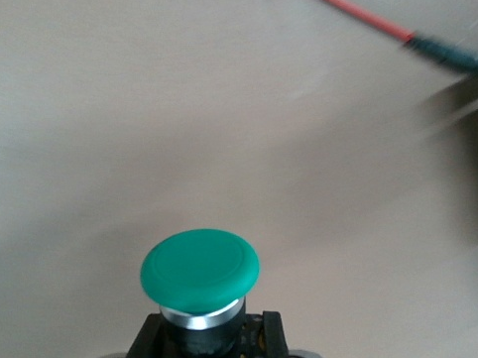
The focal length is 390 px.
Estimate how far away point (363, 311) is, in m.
0.28
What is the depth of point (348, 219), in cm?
25.0
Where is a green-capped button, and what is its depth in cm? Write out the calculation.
Position in the image: (200, 269)
Opposite edges: (141, 271), (258, 271)
Size in pixels = 258 - 141 = 117 px
True size ≈ 3.9 cm
Distance from the camera = focal length × true size / size in pixels = 390 × 3.9 / 117 = 13.0 cm
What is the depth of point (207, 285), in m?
0.12
